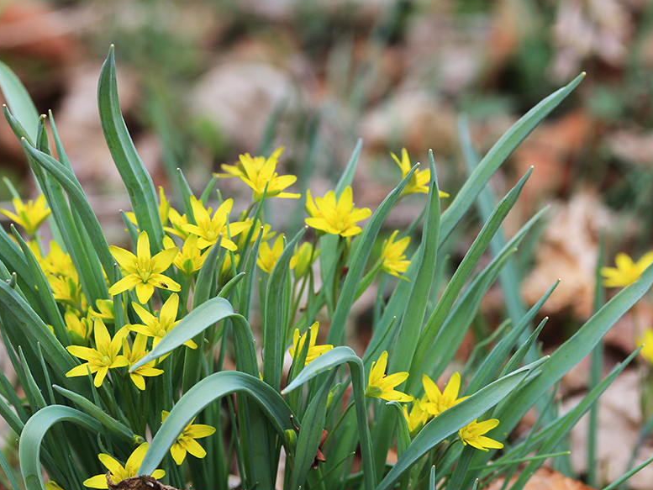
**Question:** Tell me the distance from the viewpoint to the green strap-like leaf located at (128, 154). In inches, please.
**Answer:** 15.3 inches

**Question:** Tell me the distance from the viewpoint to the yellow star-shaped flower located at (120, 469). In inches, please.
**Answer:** 14.5 inches

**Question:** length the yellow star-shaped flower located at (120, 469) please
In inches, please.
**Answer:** 0.9 inches

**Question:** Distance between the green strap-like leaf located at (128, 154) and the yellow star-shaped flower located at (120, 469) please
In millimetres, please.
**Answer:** 108 millimetres

